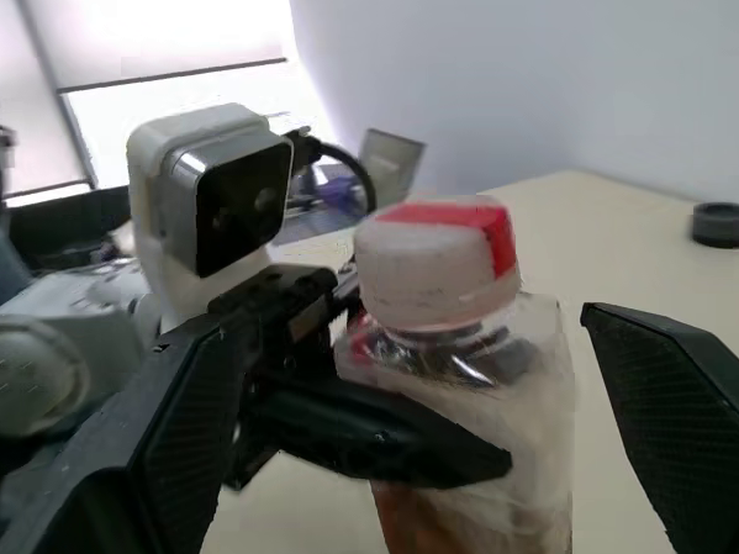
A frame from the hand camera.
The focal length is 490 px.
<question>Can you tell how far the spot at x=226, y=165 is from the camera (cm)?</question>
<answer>13.3 cm</answer>
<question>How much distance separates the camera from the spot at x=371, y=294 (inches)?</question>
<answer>4.3 in</answer>
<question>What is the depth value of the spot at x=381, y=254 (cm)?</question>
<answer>10.1 cm</answer>
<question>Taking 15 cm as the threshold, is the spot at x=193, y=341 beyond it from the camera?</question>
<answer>no</answer>
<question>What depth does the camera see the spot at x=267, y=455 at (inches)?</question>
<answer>5.8 in</answer>
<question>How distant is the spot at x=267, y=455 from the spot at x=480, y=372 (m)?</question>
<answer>0.076 m</answer>
